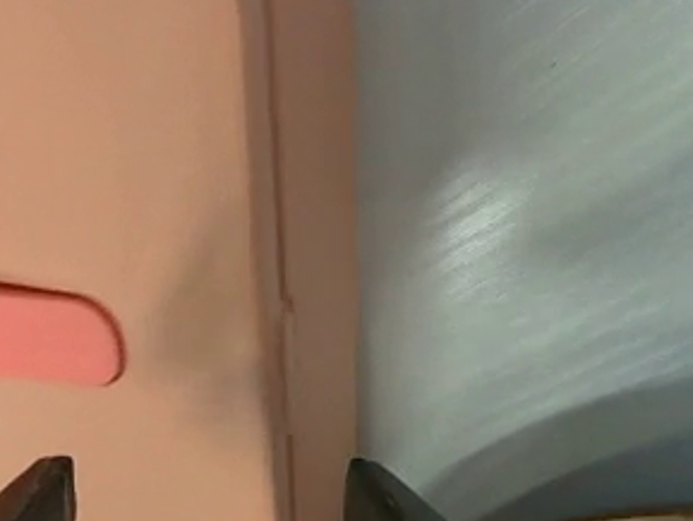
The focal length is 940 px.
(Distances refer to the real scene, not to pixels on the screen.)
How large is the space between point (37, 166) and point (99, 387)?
1.70 inches

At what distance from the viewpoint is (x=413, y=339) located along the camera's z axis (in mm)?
199

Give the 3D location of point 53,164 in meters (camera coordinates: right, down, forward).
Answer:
(-0.047, -0.016, 0.149)

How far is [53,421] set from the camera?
0.582ft

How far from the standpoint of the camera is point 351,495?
0.447 feet

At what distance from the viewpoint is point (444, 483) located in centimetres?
21.4

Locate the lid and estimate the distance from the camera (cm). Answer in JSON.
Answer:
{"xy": [15, 193], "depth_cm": 15.5}

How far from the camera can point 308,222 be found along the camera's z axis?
0.524 feet

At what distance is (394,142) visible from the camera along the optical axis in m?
0.18

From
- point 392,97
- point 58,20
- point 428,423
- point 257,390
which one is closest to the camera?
point 58,20

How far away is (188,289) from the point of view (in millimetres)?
151

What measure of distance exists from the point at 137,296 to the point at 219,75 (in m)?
0.04

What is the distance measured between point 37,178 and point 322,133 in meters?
0.05

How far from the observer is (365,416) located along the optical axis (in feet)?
0.70

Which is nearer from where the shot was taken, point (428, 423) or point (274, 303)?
point (274, 303)

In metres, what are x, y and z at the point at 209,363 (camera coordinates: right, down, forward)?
(-0.023, 0.017, 0.157)

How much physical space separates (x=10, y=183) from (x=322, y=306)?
0.194ft

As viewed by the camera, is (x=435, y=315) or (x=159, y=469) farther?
(x=435, y=315)
